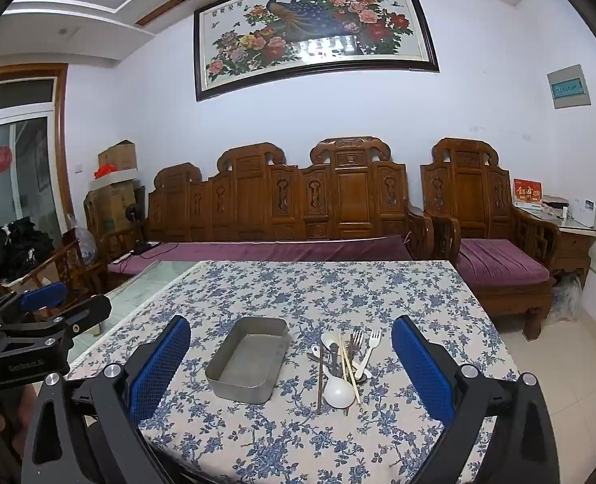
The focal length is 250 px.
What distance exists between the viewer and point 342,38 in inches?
49.67

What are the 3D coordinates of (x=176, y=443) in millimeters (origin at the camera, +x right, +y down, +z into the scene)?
(-202, 337, 276)

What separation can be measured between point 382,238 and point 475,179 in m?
0.78

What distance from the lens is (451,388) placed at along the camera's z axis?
0.06 m

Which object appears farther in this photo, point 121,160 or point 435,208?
point 121,160

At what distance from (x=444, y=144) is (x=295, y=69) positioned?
1106 millimetres

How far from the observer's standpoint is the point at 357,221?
1528 millimetres

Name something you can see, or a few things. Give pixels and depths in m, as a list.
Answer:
- matching armchair (478, 204): 1.302 m
- white plastic spoon (339, 391): 0.370 m
- blue-flowered tablecloth (393, 296): 0.677 m

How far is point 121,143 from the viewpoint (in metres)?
1.78

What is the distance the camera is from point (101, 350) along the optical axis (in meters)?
0.49

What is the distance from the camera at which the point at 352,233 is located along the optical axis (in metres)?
1.54

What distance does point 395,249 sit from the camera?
4.240ft

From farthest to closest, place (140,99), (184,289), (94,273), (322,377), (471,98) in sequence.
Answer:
(140,99) > (94,273) > (471,98) > (184,289) > (322,377)

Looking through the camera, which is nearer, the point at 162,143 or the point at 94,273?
the point at 94,273

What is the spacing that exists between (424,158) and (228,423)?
5.473ft

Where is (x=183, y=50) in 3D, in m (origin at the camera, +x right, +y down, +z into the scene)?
(-0.976, -1.692, 1.511)

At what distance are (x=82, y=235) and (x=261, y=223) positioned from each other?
5.033 ft

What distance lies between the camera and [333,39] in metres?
1.28
